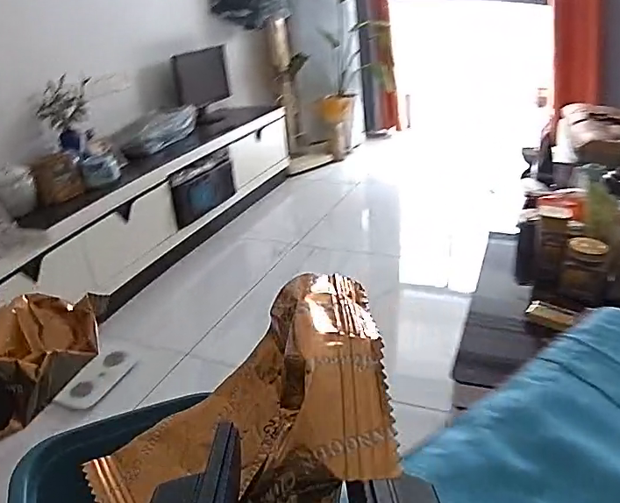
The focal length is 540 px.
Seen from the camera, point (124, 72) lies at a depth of 2.24 metres.
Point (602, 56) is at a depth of 2.90 metres.
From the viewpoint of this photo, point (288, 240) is 2.30 metres away.
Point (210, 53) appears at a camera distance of 2.68 metres.
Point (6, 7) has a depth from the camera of 1.60 metres.
